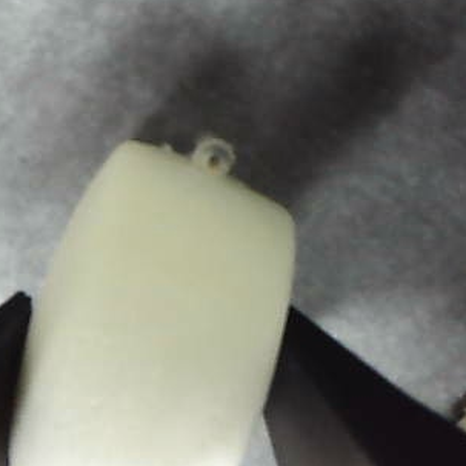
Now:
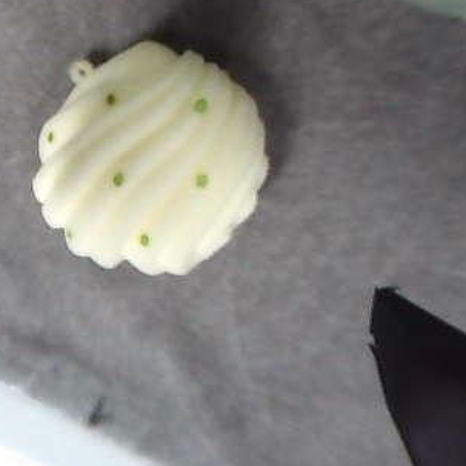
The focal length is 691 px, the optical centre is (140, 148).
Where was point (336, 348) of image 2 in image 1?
out of view
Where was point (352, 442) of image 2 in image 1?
out of view
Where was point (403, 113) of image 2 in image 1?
out of view
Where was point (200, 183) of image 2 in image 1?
out of view
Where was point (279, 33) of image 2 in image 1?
out of view
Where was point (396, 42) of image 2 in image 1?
out of view
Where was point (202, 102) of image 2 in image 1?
out of view
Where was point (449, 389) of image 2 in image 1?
on the gripper
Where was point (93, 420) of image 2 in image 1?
out of view
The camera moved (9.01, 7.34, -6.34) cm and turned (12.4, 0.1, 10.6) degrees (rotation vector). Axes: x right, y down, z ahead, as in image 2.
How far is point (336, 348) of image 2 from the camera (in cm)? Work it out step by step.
Same point in image 1: out of view, so can't triangulate
Depth ~ 18.9 cm
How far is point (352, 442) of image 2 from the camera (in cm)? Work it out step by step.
Same point in image 1: out of view, so can't triangulate
Depth ~ 19.4 cm
